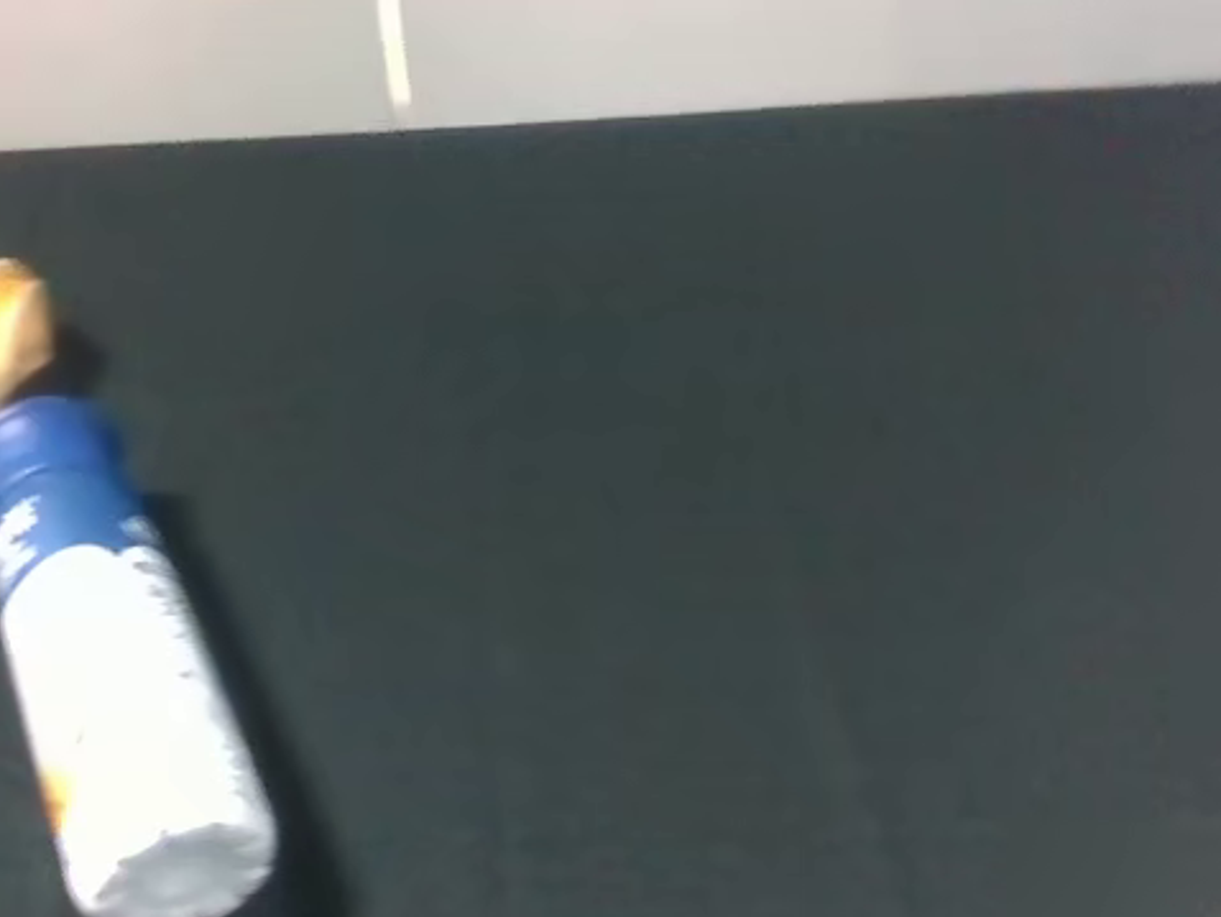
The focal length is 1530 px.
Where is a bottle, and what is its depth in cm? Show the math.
Position in the image: (149, 780)
Edge pixels: (17, 691), (198, 637)
Size in the image = √((198 − 17)² + (691 − 637)²) = 189 px
Physical size ≈ 4.7 cm
Distance = focal length × physical size ÷ size in the image = 1530 × 4.7 ÷ 189 = 38.0 cm
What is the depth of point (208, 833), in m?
0.361
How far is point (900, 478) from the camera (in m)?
0.491
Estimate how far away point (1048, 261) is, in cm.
56.4
